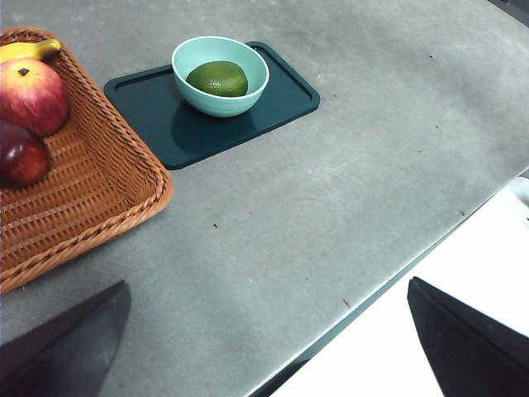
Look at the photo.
1. After rotating the image a quarter turn to the left, would the avocado at [217, 78] sit below or above the banana at [29, 50]? Format: JSON
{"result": "above"}
2. After swapping the avocado at [217, 78] with the banana at [29, 50], is the avocado at [217, 78] on the right or left side of the banana at [29, 50], as seen by the camera? Format: JSON
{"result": "left"}
